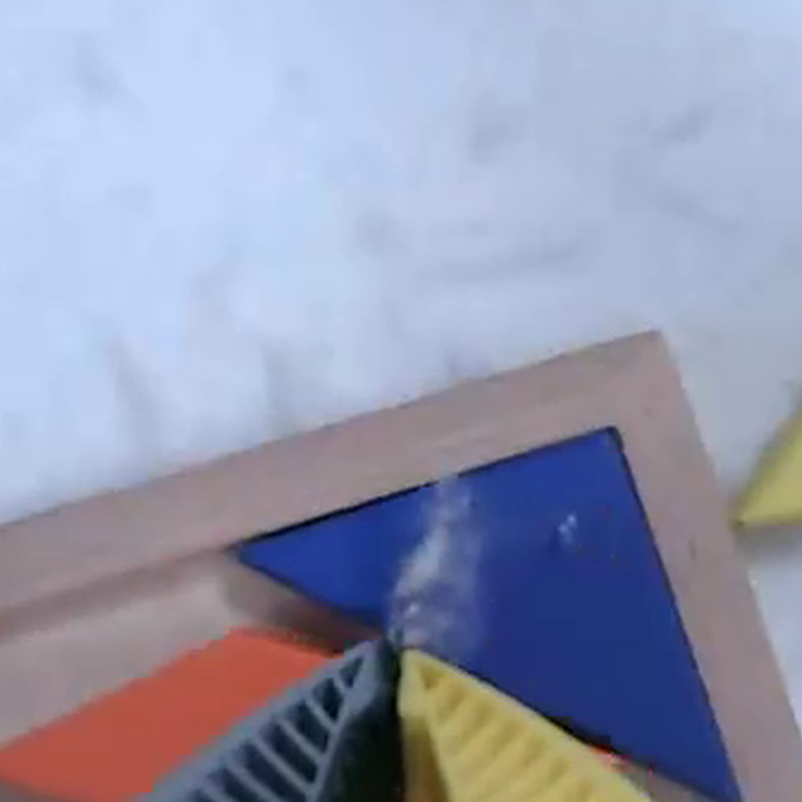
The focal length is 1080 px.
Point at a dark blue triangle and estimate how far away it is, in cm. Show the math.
Position in the image: (550, 605)
Edges: (486, 679), (612, 433)
Apparent size = √((612 − 486)² + (679 − 433)²) = 276 px
Actual size ≈ 3.0 cm
Distance = focal length × actual size / apparent size = 1080 × 3.0 / 276 = 11.7 cm
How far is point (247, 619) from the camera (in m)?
0.121
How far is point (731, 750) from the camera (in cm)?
11.8
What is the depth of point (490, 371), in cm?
12.5
